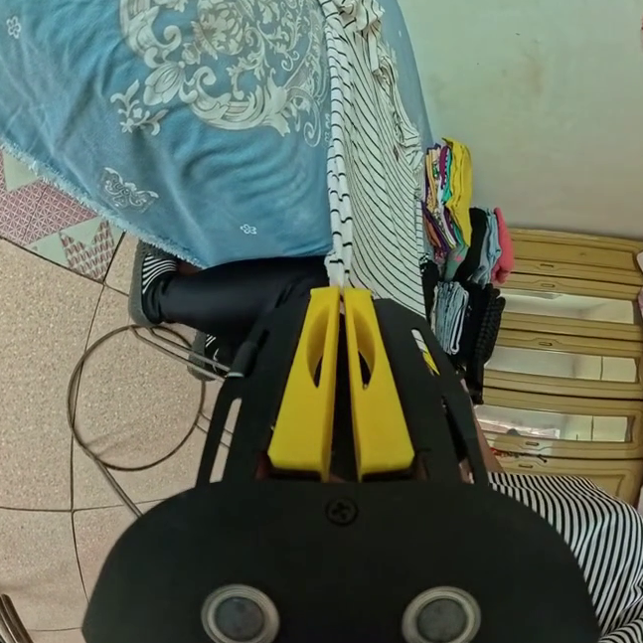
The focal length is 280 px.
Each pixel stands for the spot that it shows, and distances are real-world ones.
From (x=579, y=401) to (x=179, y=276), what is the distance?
3.29m

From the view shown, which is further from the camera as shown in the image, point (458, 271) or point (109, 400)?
point (458, 271)

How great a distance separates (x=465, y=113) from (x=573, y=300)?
2.13 meters

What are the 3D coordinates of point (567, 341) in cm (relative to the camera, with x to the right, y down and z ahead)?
(240.9, 24.0, 207.9)

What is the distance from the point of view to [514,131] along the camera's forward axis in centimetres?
145.4

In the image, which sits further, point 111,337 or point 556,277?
point 556,277

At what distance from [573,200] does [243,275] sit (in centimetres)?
300.7

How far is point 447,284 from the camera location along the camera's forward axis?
2.11 m

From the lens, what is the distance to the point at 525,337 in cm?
230.4

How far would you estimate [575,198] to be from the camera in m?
1.78

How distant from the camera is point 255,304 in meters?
0.70

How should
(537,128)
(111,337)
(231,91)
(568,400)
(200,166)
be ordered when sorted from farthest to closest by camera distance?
(568,400), (537,128), (111,337), (200,166), (231,91)

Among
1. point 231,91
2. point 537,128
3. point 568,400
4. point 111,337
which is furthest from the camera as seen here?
point 568,400

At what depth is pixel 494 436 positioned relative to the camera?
2.23 m

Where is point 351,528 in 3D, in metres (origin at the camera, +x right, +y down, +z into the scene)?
(0.005, 0.042, 0.048)

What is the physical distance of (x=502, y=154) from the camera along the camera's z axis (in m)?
1.71

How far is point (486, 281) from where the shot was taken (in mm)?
2112

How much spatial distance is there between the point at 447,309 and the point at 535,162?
1.49 m

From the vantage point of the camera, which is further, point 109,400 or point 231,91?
point 109,400

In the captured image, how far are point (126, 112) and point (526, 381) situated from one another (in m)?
3.10

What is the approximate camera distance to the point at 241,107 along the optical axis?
336 millimetres

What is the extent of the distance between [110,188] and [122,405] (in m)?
1.01

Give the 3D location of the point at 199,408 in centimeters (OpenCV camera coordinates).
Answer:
(-67.5, 48.3, 142.9)
